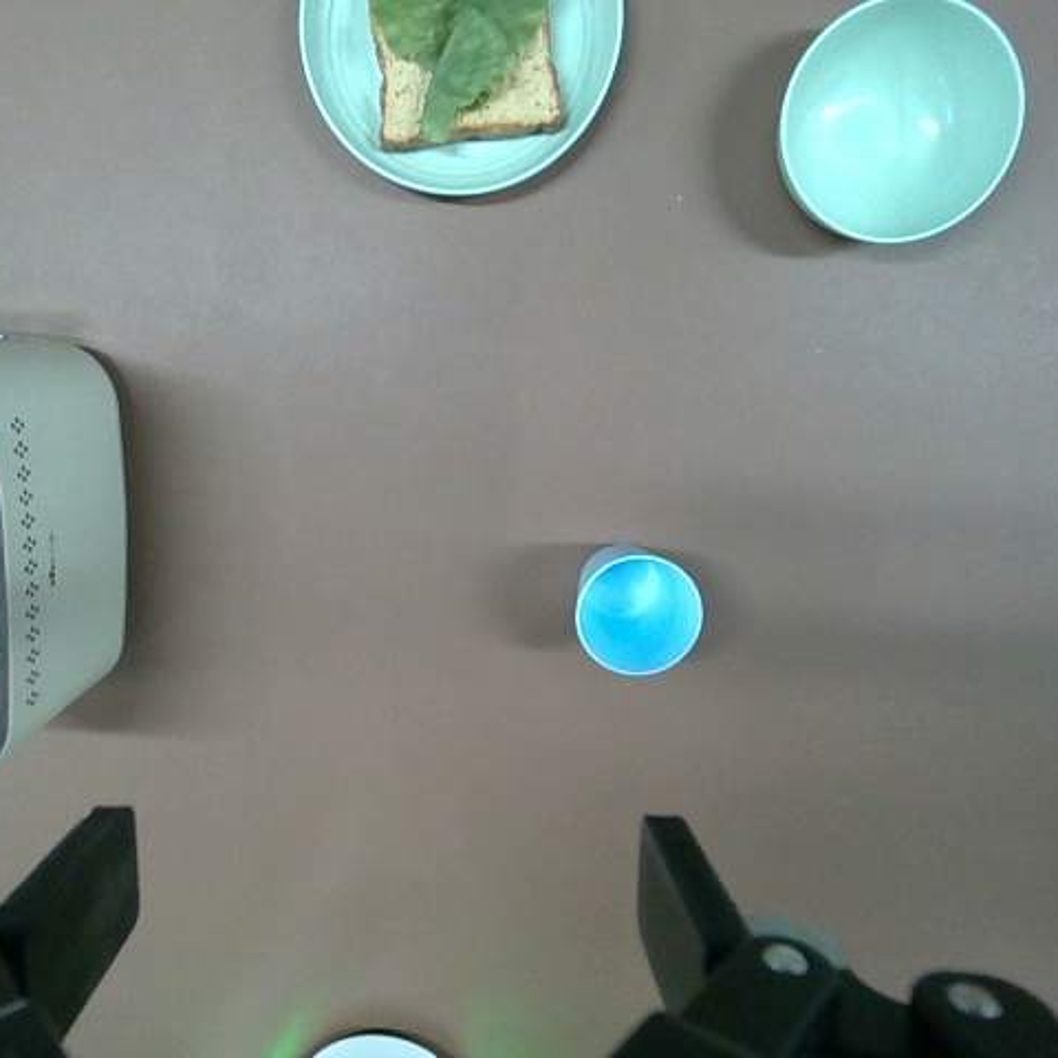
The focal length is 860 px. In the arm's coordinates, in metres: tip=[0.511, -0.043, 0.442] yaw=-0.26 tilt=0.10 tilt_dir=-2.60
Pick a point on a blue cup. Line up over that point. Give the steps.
Blue cup: pixel (640, 616)
Spot straight below the gripper: (472, 525)
Gap right in the image: about 0.113 m
Gap up in the image: about -0.061 m
Image right, in the arm's axes = (cos(yaw), sin(yaw)) = (cos(-0.26), sin(-0.26)) = (0.966, -0.257)
Image up, in the arm's axes = (-sin(yaw), cos(yaw)) = (0.257, 0.966)
Move = gap right * image right + gap up * image up = 0.113 * (0.966, -0.257) + (-0.061) * (0.257, 0.966) = (0.093, -0.088) m
New position = tip + move = (0.511, -0.043) + (0.093, -0.088) = (0.604, -0.131) m
Length of the move = sqrt(0.093^2 + (-0.088)^2) = 0.128 m
Lined up before the move (within 0.02 m)? 0.128 >= 0.02, so no
